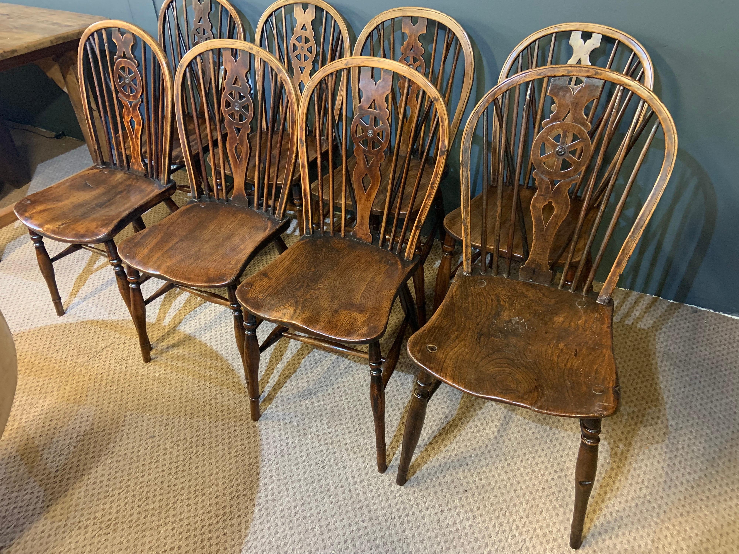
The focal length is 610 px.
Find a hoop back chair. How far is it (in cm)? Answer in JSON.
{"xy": [526, 294], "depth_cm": 156.3}
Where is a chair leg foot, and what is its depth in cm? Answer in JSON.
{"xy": [585, 476], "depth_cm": 138.1}
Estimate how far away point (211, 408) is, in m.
1.848
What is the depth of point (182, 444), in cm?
174.8
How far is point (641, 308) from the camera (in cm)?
215.5
